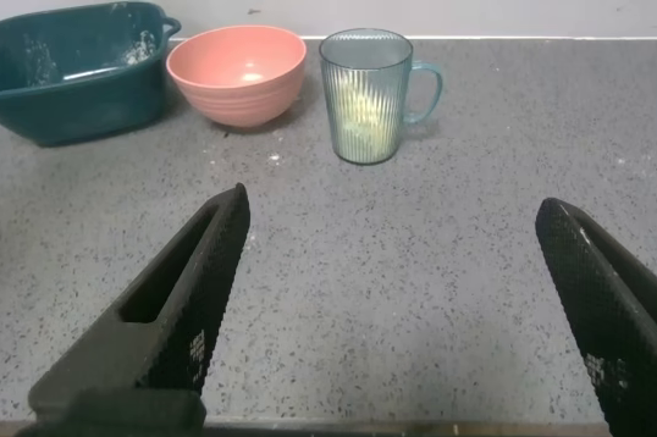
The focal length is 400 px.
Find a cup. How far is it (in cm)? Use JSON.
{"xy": [368, 94], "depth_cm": 34.8}
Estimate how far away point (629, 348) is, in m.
0.075
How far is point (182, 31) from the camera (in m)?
0.604
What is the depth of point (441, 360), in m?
0.269
